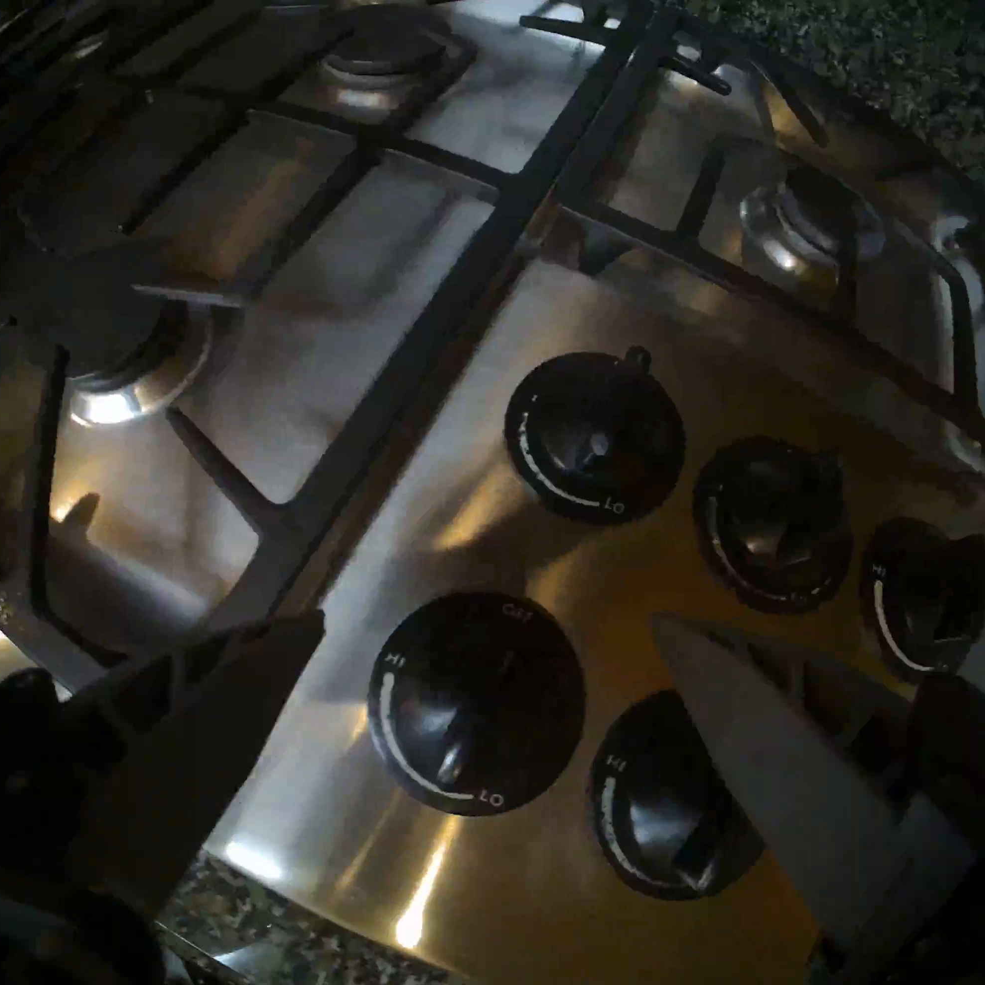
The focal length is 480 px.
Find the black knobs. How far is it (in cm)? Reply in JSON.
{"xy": [477, 701], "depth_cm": 13.8}
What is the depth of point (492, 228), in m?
0.18
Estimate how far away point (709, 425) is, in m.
0.18
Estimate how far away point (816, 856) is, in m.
0.06
